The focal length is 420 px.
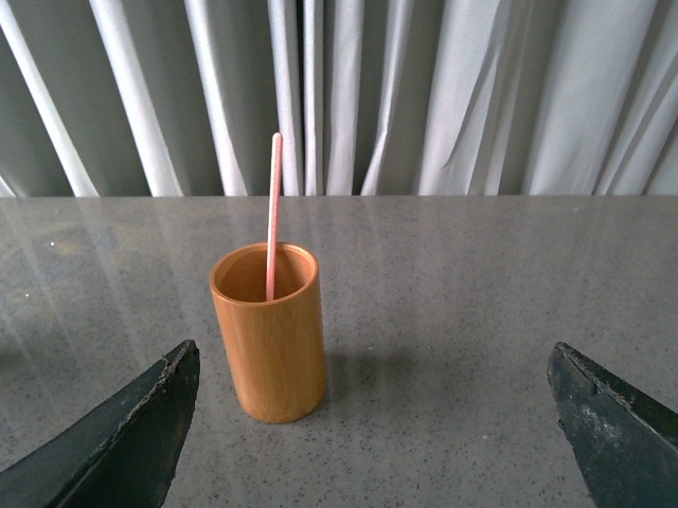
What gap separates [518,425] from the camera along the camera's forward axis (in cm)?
34.7

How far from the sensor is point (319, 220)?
64.0 cm

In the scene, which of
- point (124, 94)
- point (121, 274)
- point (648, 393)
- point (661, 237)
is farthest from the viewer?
point (124, 94)

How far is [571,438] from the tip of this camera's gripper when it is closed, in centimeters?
4.7

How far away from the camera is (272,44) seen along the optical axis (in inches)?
23.04

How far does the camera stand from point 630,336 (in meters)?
0.429

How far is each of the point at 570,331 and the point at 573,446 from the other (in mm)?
397

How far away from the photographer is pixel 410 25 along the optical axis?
1.873 feet

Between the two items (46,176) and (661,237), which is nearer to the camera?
(661,237)

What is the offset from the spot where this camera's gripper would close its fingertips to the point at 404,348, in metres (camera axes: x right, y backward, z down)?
(0.057, -0.320, 0.068)

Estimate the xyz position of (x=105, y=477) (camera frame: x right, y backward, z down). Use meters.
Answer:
(-0.036, -0.065, 0.034)

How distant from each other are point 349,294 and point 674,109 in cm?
54.1

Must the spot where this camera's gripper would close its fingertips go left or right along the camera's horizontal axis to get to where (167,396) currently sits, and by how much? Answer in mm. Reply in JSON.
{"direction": "left", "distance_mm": 41}

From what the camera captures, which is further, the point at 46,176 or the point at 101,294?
the point at 46,176

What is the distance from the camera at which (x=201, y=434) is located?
344mm

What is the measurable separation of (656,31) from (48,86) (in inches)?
33.34

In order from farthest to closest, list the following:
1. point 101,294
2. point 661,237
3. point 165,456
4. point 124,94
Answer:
point 124,94 > point 661,237 > point 101,294 > point 165,456

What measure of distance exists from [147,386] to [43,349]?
444 mm

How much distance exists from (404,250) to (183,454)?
0.359m

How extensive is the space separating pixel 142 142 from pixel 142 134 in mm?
13

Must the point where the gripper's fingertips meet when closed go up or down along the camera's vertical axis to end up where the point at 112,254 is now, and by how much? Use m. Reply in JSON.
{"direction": "up", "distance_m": 0.028}

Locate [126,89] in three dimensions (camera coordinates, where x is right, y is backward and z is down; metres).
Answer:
(-0.315, -0.620, -0.251)

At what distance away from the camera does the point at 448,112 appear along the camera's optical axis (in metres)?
0.616

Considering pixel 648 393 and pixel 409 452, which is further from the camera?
pixel 648 393

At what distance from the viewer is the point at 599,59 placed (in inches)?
22.13

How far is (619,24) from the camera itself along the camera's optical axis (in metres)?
0.534

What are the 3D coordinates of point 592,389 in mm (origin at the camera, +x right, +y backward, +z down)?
(51, -84, 26)
